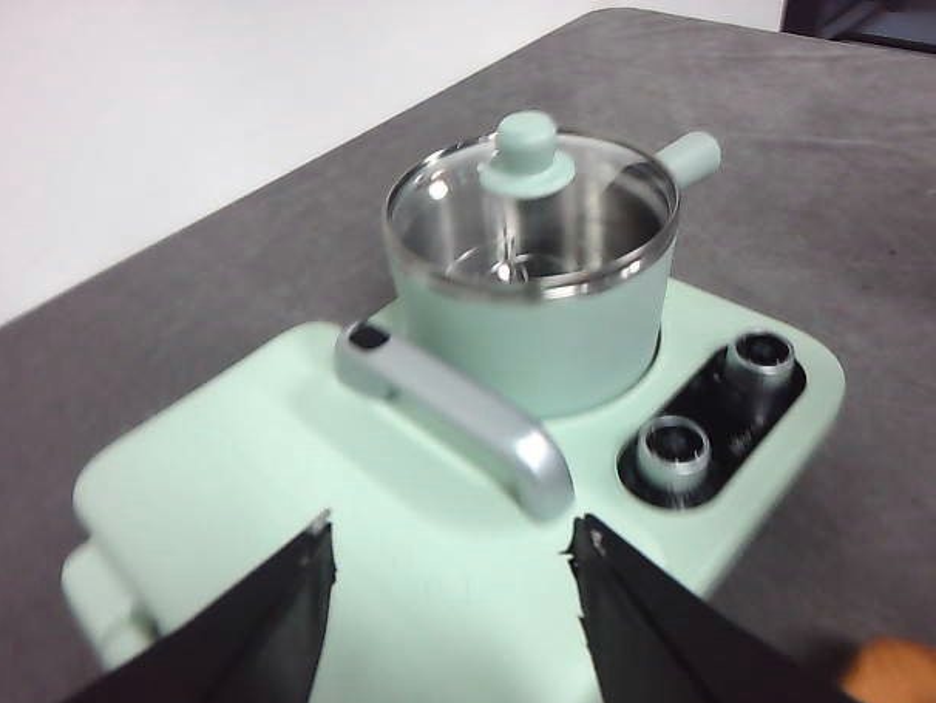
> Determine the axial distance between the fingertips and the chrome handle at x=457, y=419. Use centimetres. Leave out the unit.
16.6
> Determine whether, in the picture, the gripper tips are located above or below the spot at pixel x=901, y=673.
above
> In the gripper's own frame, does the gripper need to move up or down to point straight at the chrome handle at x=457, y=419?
down
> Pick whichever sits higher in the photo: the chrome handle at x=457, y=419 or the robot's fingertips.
the chrome handle at x=457, y=419
